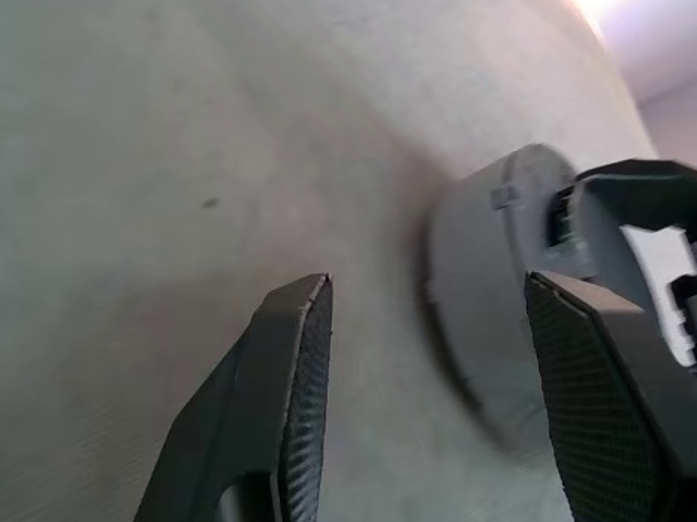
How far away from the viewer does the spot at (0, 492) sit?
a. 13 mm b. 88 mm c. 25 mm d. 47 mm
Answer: b
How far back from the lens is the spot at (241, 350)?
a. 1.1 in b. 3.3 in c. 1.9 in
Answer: b
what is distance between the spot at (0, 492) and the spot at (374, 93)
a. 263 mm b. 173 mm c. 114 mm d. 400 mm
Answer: b
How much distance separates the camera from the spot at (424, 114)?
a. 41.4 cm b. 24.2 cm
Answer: b
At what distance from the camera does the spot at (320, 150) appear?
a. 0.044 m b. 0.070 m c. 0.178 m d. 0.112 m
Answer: c
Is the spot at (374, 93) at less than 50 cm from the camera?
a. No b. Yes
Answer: b
